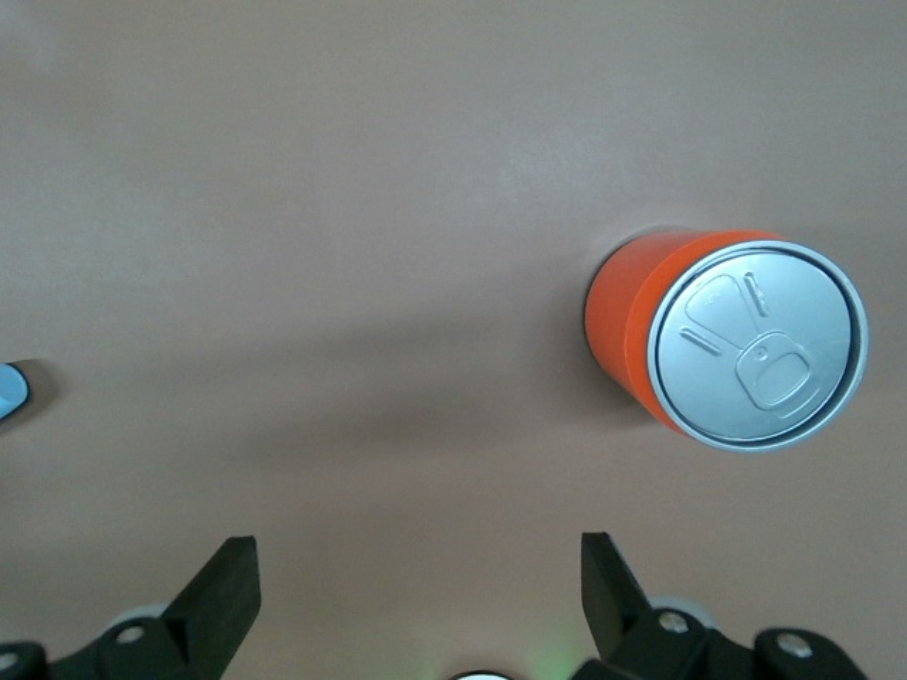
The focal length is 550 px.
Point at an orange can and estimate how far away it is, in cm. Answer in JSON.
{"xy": [731, 332], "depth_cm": 41.2}
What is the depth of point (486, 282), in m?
0.612
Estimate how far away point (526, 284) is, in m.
0.610
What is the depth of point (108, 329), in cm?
64.1
